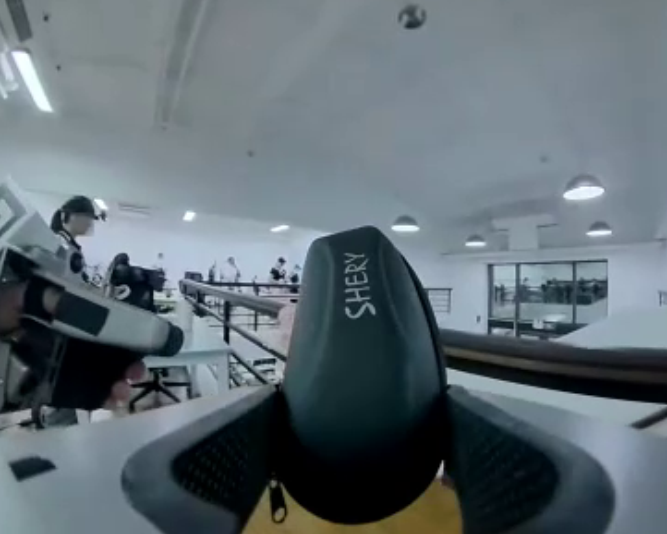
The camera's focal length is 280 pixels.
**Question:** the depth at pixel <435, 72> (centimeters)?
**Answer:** About 251.8 cm

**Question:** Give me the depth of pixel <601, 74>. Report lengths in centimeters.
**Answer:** About 178.9 cm

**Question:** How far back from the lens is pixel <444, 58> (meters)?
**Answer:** About 2.313 m

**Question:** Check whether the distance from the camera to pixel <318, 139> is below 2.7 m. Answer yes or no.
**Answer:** No

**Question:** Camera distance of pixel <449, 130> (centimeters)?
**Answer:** About 341.0 cm

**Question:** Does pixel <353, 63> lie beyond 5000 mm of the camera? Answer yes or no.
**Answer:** No

